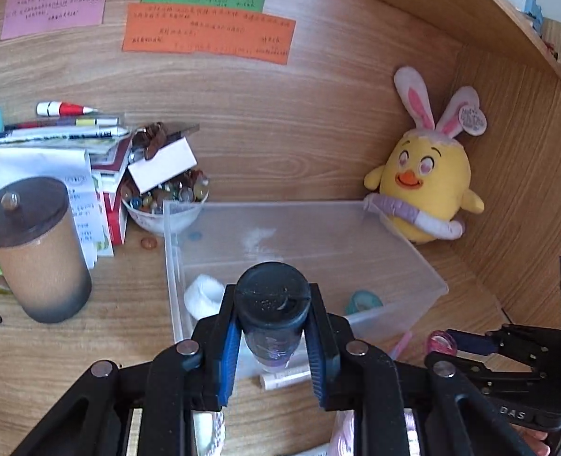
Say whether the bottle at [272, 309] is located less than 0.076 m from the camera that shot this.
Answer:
no
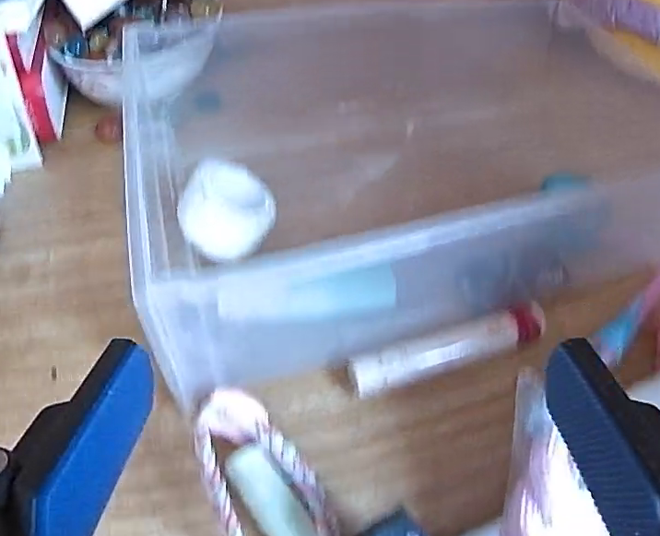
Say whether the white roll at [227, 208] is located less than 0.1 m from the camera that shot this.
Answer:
no
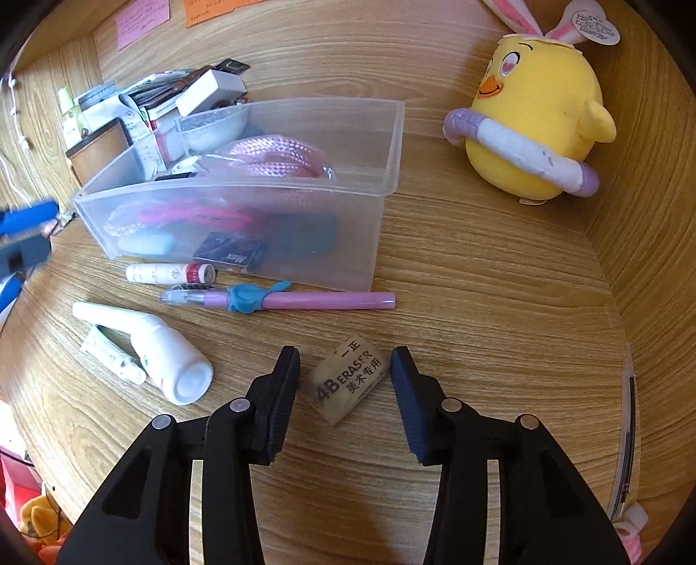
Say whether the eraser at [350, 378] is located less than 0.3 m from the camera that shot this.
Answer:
yes
